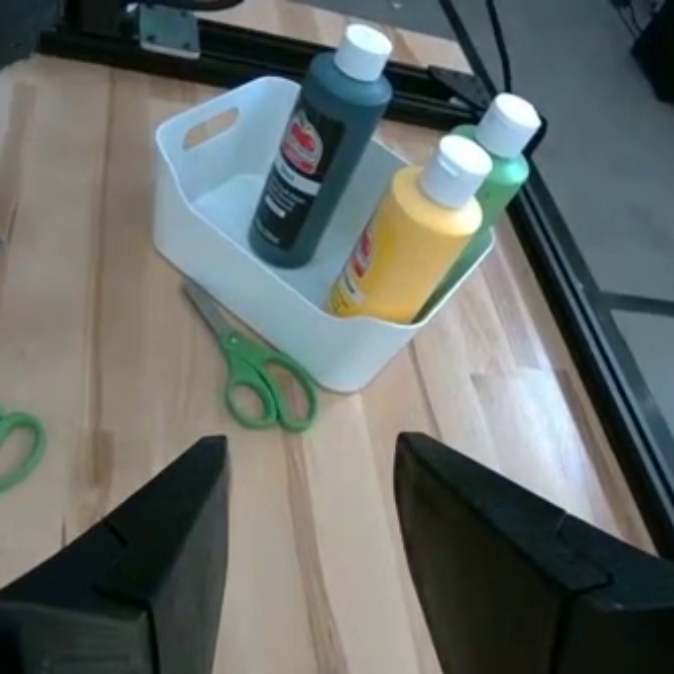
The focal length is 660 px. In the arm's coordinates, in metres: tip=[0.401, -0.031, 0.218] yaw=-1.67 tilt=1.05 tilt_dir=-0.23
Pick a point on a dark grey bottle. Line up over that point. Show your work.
Dark grey bottle: pixel (315, 140)
Going straight down, the gripper lands: below the picture
Error right in the picture ≈ 0.046 m
Error up in the picture ≈ 0.283 m
Picture right, in the arm's axes = (cos(yaw), sin(yaw)) = (cos(-1.67), sin(-1.67)) = (-0.099, -0.995)
Picture up, in the arm's axes = (-sin(yaw), cos(yaw)) = (0.995, -0.099)
Move = error right × picture right + error up × picture up = 0.046 × (-0.099, -0.995) + 0.283 × (0.995, -0.099) = (0.277, -0.074) m
Goal = tip + move = (0.401, -0.031) + (0.277, -0.074) = (0.678, -0.105) m
Length of the move = √(0.277² + (-0.074)²) = 0.287 m
Lined up to begin with (within 0.02 m)? 0.287 ≥ 0.02, so no
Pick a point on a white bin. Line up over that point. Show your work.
White bin: pixel (287, 303)
Going straight down, the gripper lands: below the picture
Error right in the picture ≈ 0.045 m
Error up in the picture ≈ 0.215 m
Picture right, in the arm's axes = (cos(yaw), sin(yaw)) = (cos(-1.67), sin(-1.67)) = (-0.099, -0.995)
Picture up, in the arm's axes = (-sin(yaw), cos(yaw)) = (0.995, -0.099)
Move = error right × picture right + error up × picture up = 0.045 × (-0.099, -0.995) + 0.215 × (0.995, -0.099) = (0.209, -0.066) m
Goal = tip + move = (0.401, -0.031) + (0.209, -0.066) = (0.610, -0.097) m
Length of the move = √(0.209² + (-0.066)²) = 0.219 m
Lined up to begin with (within 0.02 m)? 0.219 ≥ 0.02, so no
